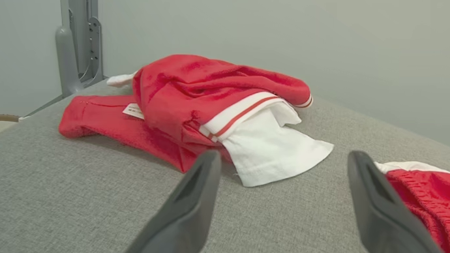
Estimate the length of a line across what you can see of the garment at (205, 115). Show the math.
True size ≈ 22.5 cm
Edge pixels: (117, 95), (332, 145)
Size in the image = √((332 − 117)² + (145 − 95)²) = 221 px
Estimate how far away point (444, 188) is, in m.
0.266
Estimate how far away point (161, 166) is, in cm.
27.1
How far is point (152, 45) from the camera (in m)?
0.838
